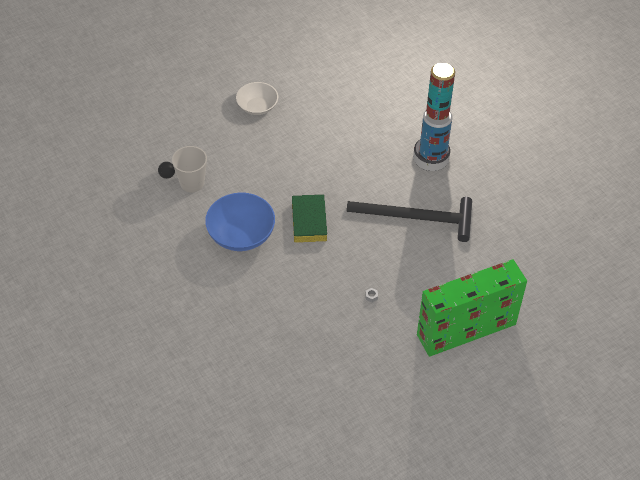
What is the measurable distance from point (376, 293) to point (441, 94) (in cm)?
45.7

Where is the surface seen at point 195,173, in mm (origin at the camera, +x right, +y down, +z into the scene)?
(-279, -149, 2666)

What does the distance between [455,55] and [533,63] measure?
197mm

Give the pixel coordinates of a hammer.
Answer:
(421, 214)

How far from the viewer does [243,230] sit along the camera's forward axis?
2.662m

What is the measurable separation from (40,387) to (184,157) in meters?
0.630

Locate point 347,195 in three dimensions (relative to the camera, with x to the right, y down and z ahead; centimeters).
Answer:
(6.3, -10.2, 273.0)

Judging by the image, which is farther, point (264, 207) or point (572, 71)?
point (572, 71)

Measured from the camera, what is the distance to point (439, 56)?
118.33 inches

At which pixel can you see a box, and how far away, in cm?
[470,307], 237.9 cm

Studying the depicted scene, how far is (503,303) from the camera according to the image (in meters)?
2.424

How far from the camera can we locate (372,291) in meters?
2.559

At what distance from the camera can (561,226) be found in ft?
8.799

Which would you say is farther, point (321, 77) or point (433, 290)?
point (321, 77)

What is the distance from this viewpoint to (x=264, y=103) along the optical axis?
289.7 centimetres

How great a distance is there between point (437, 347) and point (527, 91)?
0.807 m

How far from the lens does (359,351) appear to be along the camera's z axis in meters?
2.479

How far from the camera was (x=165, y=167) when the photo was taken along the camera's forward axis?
272.6 cm

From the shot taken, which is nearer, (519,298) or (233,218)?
(519,298)
